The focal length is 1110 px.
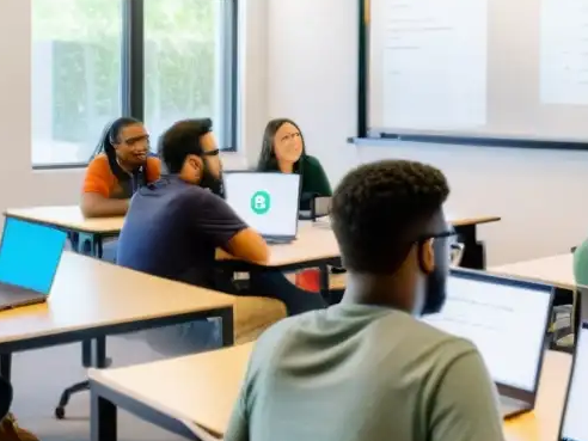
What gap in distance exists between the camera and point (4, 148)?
279 inches

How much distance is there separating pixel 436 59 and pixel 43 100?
2599mm

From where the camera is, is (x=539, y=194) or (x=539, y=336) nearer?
(x=539, y=336)

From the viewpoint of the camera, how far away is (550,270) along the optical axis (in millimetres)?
3993

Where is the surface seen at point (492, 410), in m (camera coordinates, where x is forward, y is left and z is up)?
(1.50, -0.27, -0.26)

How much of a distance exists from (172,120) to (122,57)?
0.57 m

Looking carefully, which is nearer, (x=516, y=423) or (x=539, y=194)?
(x=516, y=423)

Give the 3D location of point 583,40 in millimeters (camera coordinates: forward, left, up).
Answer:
(5993, -1595, 993)

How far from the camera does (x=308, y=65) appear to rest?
7864 millimetres

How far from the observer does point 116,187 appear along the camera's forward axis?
5647 mm

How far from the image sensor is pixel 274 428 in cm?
163

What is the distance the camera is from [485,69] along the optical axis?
657 cm

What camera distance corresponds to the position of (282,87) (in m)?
8.10

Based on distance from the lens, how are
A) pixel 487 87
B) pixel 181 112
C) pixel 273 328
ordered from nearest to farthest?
pixel 273 328, pixel 487 87, pixel 181 112

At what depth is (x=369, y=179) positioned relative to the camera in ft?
5.29

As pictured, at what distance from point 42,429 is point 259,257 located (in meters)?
1.10

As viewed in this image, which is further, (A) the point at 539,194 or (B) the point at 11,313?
(A) the point at 539,194

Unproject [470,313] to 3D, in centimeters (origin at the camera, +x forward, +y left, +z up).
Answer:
(224, -36, -19)

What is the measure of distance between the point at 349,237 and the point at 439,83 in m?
5.39

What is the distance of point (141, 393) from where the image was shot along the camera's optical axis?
2.39 m

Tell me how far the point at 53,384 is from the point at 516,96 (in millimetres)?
3119

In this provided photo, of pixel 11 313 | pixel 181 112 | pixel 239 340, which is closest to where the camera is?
pixel 11 313

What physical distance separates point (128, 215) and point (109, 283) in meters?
0.61
